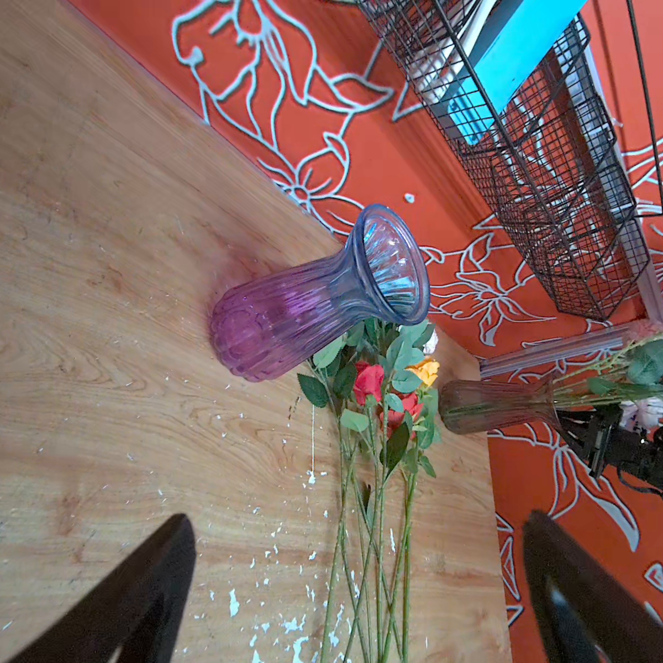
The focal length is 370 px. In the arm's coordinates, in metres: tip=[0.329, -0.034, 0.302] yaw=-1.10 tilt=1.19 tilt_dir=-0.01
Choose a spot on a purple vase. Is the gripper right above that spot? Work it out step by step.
Purple vase: pixel (310, 304)
Going straight down, the gripper lands at: (41, 541)
Gap right in the image: about 0.107 m
Gap up in the image: about 0.169 m
Image right, in the arm's axes = (cos(yaw), sin(yaw)) = (cos(-1.10), sin(-1.10)) = (0.454, -0.891)
Image up, in the arm's axes = (-sin(yaw), cos(yaw)) = (0.891, 0.454)
Move = gap right * image right + gap up * image up = 0.107 * (0.454, -0.891) + 0.169 * (0.891, 0.454) = (0.199, -0.019) m
Target = tip + move = (0.329, -0.034) + (0.199, -0.019) = (0.528, -0.053) m
Length of the move = sqrt(0.199^2 + (-0.019)^2) = 0.200 m
Lined up (within 0.02 m)? 0.200 >= 0.02, so no
